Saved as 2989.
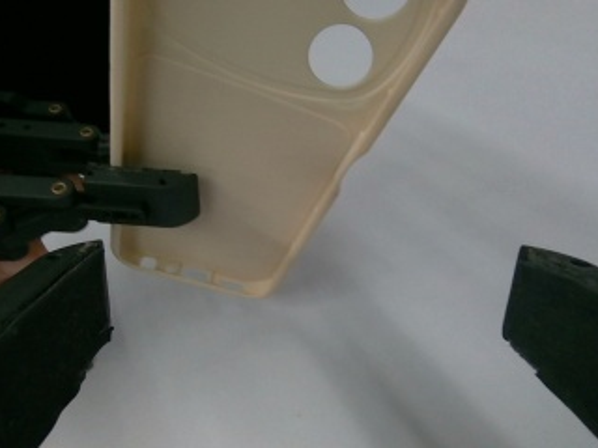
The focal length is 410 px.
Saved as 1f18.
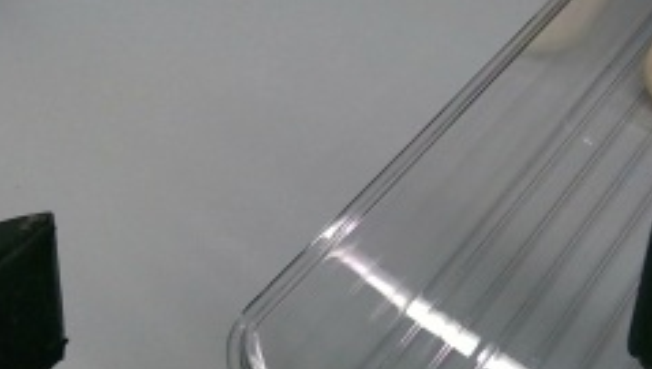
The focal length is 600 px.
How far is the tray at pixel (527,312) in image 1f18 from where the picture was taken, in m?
0.175 metres

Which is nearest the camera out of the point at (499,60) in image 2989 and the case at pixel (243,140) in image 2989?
The case at pixel (243,140) in image 2989

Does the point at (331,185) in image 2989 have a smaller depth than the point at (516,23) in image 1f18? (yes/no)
Yes

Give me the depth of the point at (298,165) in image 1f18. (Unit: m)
0.211 metres

